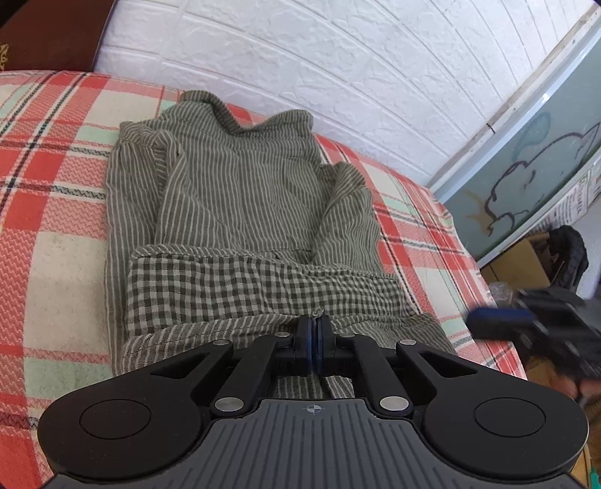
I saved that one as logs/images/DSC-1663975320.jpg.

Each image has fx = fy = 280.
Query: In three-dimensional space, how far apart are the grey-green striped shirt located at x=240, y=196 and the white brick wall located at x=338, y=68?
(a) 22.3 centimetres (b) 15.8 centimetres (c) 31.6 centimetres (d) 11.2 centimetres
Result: c
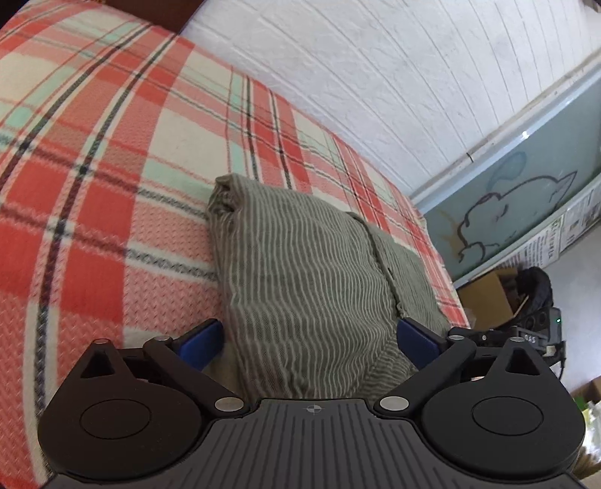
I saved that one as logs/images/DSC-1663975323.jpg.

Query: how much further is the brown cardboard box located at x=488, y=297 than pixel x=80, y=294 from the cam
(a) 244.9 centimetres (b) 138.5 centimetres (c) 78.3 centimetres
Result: b
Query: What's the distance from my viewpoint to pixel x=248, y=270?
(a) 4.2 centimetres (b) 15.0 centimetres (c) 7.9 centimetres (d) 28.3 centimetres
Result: b
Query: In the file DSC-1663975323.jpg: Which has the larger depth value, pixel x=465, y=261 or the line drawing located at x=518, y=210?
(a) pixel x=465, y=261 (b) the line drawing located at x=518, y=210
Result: a
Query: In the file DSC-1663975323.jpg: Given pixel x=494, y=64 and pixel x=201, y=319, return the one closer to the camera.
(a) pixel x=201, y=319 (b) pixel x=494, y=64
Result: a
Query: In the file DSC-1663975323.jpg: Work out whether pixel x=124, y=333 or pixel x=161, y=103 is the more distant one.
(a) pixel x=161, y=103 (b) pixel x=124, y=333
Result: a
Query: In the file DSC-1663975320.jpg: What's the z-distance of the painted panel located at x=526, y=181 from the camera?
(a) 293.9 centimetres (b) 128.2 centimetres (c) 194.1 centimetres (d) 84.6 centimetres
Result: d
